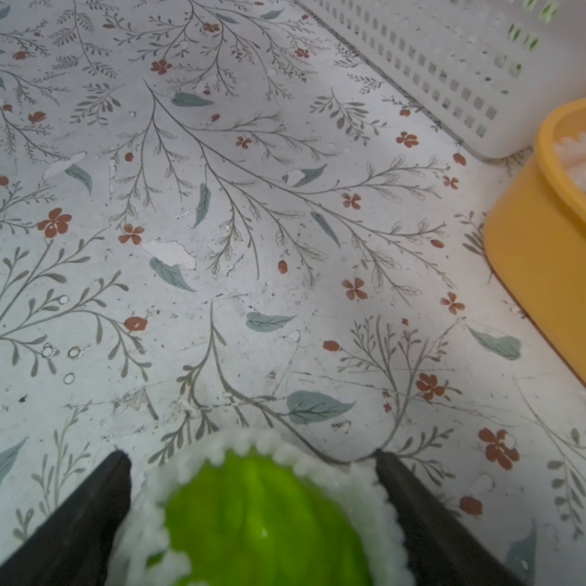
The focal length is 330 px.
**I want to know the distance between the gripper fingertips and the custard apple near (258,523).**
My estimate: 0.019 metres.

